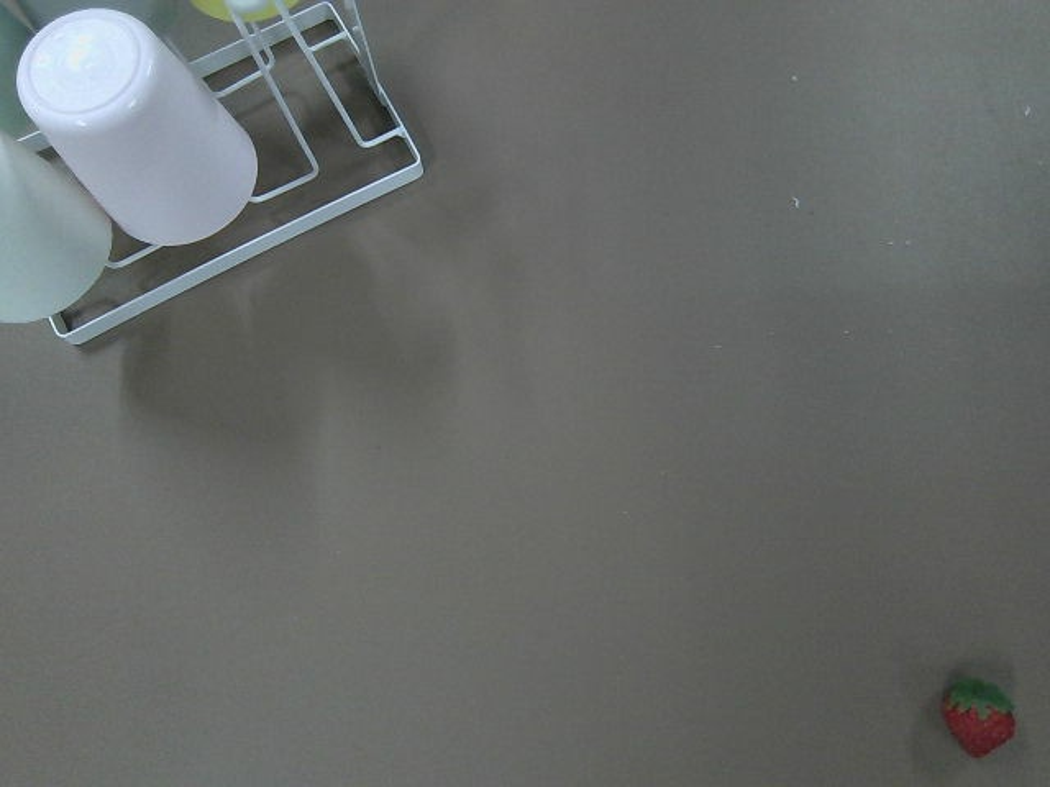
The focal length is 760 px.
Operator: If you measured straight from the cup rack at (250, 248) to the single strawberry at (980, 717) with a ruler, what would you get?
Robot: 45 cm
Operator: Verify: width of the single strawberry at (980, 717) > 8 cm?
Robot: no
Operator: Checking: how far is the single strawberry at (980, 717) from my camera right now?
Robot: 37 cm
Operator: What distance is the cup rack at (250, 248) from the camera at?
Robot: 44 cm
